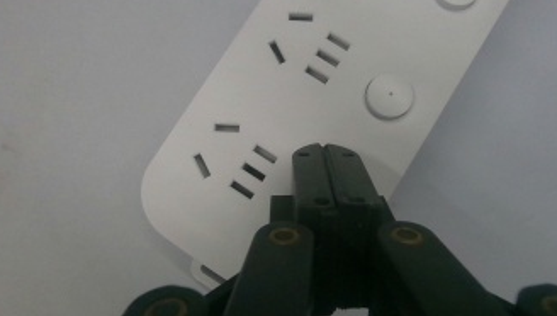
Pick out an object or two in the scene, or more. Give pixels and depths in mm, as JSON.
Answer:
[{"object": "power strip", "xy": [330, 77], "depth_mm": 113}]

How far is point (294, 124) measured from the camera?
0.112 meters

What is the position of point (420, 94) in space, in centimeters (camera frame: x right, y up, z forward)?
(4.3, 2.0, 11.2)

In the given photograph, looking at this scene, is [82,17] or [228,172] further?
[82,17]

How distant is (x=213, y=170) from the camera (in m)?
0.111

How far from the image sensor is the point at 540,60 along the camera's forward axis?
0.475ft

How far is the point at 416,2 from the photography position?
0.115 metres

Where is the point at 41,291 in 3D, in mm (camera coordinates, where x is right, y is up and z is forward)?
(-89, -50, 138)

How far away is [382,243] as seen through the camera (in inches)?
2.53

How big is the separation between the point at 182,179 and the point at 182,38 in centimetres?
6.5

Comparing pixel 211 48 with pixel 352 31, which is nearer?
pixel 352 31

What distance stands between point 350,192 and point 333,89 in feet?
0.163

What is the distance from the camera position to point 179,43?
0.146 metres

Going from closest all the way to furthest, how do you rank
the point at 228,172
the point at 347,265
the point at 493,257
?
the point at 347,265, the point at 228,172, the point at 493,257

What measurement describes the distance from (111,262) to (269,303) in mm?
108

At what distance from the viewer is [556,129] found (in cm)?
14.2

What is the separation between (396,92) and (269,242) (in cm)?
6.8

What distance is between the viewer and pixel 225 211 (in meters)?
0.110
